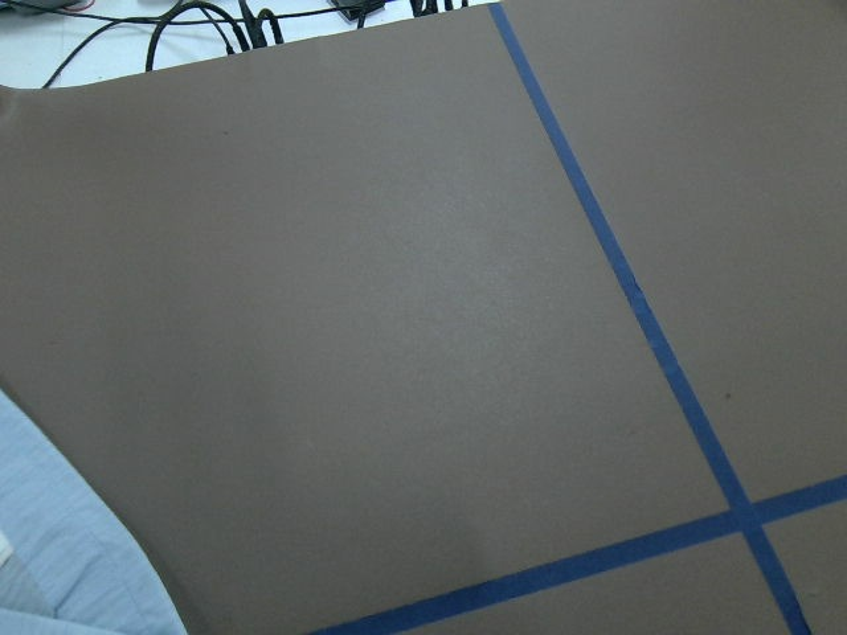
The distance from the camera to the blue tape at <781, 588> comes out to 10.7 inches.
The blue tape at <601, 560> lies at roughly 11.0 inches from the camera.
